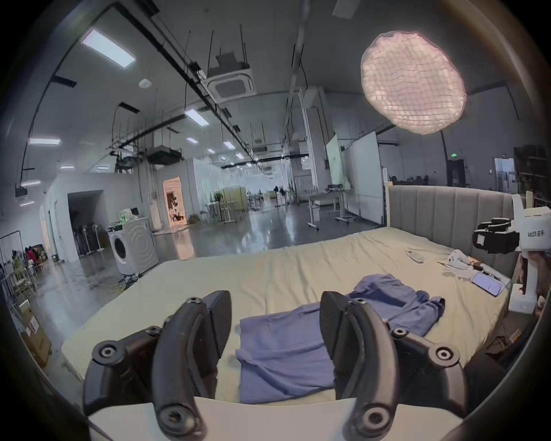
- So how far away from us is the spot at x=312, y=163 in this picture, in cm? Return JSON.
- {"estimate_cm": 619}
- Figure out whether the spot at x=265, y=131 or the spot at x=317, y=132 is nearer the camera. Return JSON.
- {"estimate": "spot at x=317, y=132"}
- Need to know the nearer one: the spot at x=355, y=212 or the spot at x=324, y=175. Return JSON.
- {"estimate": "spot at x=355, y=212"}
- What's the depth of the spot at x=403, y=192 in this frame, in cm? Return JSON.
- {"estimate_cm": 97}
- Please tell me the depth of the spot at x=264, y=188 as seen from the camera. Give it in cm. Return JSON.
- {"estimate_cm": 767}
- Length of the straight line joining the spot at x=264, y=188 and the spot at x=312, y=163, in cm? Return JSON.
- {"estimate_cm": 262}
